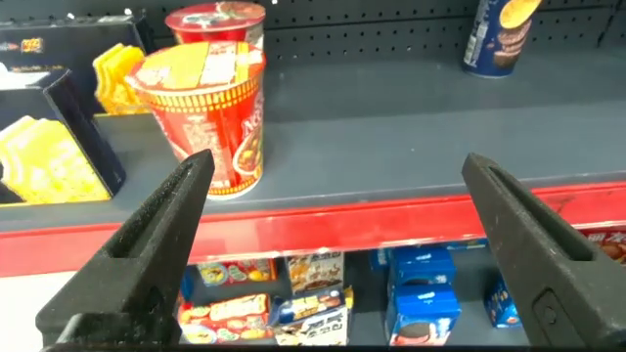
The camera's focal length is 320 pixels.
Exceeds 20 cm in width: the can at pixel (197, 81)? No
Determine whether the black biscuit box at pixel (60, 162) or the red noodle cup at pixel (227, 20) is closer to the camera. The black biscuit box
Between the grey shelf board at pixel (377, 123) and the can at pixel (197, 81), which is further from where the shot was taken? The grey shelf board
What is the longest measurement of the can at pixel (197, 81)? Approx. 11.7 cm
What's the length of the vector from the grey shelf board at pixel (377, 123) to the red noodle cup at pixel (227, 20)? Approx. 18.5 cm
